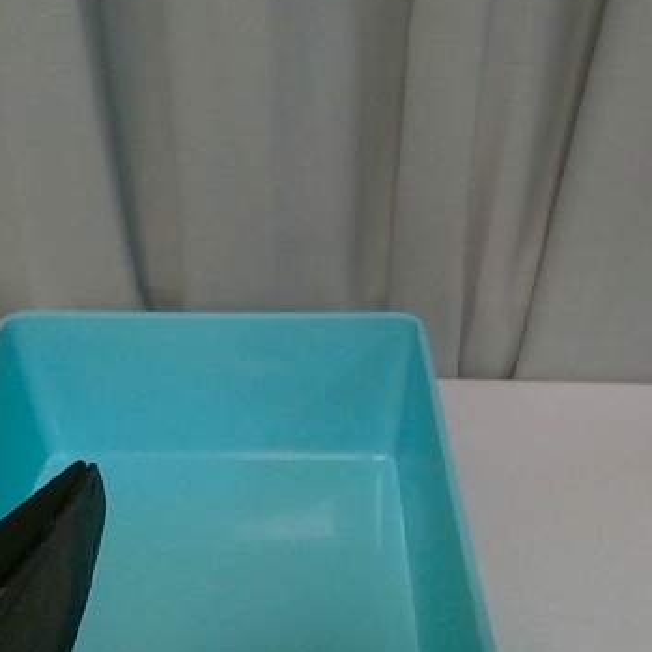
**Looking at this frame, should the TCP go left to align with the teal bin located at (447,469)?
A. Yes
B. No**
B

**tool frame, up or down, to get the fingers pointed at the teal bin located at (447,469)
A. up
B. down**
B

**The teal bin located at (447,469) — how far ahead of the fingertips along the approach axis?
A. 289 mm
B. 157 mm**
B

